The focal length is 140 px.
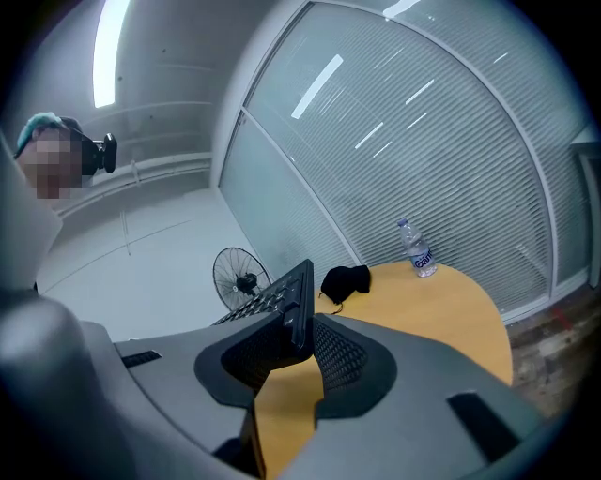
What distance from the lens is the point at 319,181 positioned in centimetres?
72.9

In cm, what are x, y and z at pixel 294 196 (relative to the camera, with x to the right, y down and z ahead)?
(-4.2, -27.1, 88.1)

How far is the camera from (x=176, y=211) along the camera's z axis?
4.442 feet

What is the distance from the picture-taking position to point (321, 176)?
2.327 ft

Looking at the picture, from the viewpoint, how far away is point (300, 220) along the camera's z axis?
0.938 m

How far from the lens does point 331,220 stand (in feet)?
2.586

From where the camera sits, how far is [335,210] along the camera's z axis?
0.747 meters

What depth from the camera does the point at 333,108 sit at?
1.631ft

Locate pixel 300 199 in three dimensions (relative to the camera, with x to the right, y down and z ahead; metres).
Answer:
(-0.006, -0.247, 0.862)

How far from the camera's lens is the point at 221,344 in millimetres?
54

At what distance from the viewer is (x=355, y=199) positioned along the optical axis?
25.79 inches
